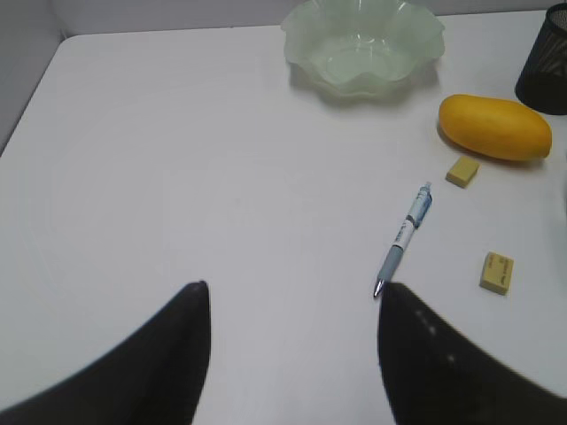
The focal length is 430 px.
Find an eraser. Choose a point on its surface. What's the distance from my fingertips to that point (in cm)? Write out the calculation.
Where the fingertips would meet: at (292, 311), depth ≈ 12.0 cm
Eraser: at (497, 272), depth ≈ 38.4 cm
Ahead = object depth - fingertip depth = 38.4 - 12.0 = 26.4 cm
Right of the fingertips ≈ 18.4 cm
Down from the fingertips ≈ 3.4 cm
Total distance = √(ahead² + right² + down²) = √(26.4² + 18.4² + 3.4²) = 32.4 cm
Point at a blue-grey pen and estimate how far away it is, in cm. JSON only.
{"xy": [423, 199], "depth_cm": 44.1}
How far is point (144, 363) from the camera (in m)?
0.078
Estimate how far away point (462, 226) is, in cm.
42.9
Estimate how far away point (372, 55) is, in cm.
62.0
